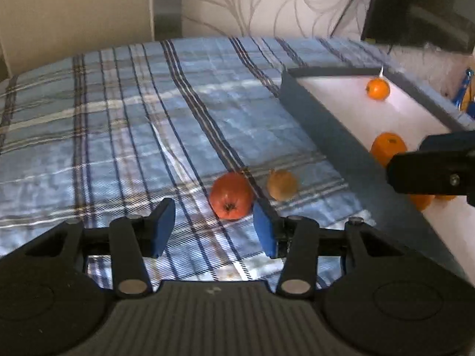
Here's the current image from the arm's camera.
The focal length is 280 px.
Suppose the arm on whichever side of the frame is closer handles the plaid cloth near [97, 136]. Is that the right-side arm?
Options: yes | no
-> no
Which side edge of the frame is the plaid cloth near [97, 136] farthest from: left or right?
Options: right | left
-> right
